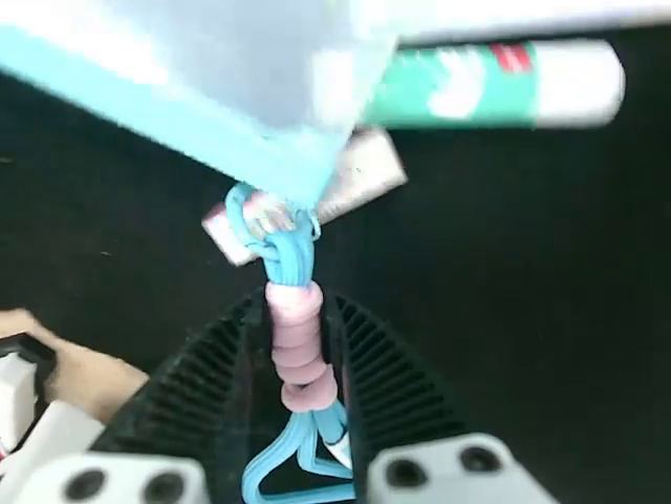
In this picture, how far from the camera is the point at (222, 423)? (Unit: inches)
About 3.5 in.

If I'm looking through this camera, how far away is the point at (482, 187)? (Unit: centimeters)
About 15.8 cm.

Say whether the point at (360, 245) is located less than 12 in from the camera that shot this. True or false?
True.

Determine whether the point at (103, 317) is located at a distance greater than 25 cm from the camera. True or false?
False.

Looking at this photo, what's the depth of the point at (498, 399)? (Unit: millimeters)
About 194 mm.

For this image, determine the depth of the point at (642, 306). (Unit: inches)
About 7.1 in.

